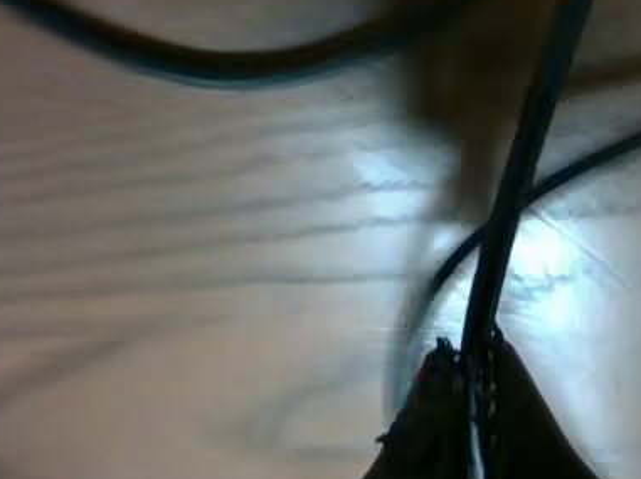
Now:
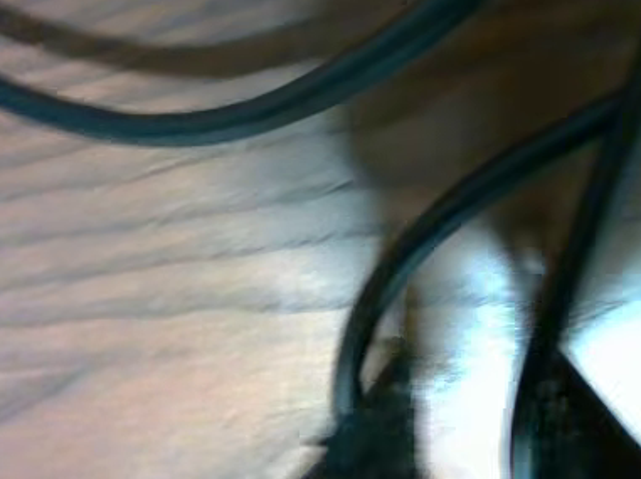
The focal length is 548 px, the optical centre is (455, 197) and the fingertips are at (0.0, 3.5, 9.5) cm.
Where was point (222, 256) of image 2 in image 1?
[270, 240]
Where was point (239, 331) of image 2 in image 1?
[278, 300]
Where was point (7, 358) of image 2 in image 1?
[65, 326]
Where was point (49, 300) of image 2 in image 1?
[114, 275]
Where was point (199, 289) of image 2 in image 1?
[247, 266]
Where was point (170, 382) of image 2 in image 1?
[212, 343]
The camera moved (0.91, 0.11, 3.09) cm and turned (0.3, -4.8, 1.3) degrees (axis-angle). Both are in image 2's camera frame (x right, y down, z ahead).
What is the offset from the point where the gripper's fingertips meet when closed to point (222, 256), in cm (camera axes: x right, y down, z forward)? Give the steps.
Match in image 1: (270, 240)
Lens distortion: small
Without the rotation = (270, 240) rotated by (-0.3, 4.8, -1.3) degrees = (321, 245)
Parallax in x = 321 - 222 = 99 px
Pixels from centre = 321 - 455 = -134 px
Depth = (focal length * move right - pixels from centre * move ahead) / parallax = (548 * 0.91 - (-134) * 3.09) / 99 = (498.68 - (-414.06)) / 99 = 912.74 / 99 = 9.2 cm
Right of the camera = (x - centre x) * depth / focal length = (222 - 455) * 9.2 / 548 = -3.9 cm
Down from the camera = (y - centre y) * depth / focal length = (256 - 197) * 9.2 / 548 = 1.0 cm
Offset = (right, down, depth) - fingertips = (-3.9, 1.0, 9.2) - (0.0, 3.5, 9.5) = (-3.9, -2.5, -0.3) cm
Between the fingers? no
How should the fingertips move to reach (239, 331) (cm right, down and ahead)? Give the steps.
Match in image 1: (278, 300)
Lens distortion: small
Without the rotation = (278, 300) rotated by (-0.3, 4.8, -1.3) degrees = (330, 304)
Parallax in x = 330 - 239 = 91 px
Pixels from centre = 330 - 455 = -125 px
Depth = (focal length * move right - pixels from centre * move ahead) / parallax = (548 * 0.91 - (-125) * 3.09) / 91 = (498.68 - (-386.25)) / 91 = 884.93 / 91 = 9.7 cm
Right of the camera = (x - centre x) * depth / focal length = (239 - 455) * 9.7 / 548 = -3.8 cm
Down from the camera = (y - centre y) * depth / focal length = (331 - 197) * 9.7 / 548 = 2.4 cm
Offset = (right, down, depth) - fingertips = (-3.8, 2.4, 9.7) - (0.0, 3.5, 9.5) = (-3.8, -1.1, 0.2) cm
Between the fingers? maybe
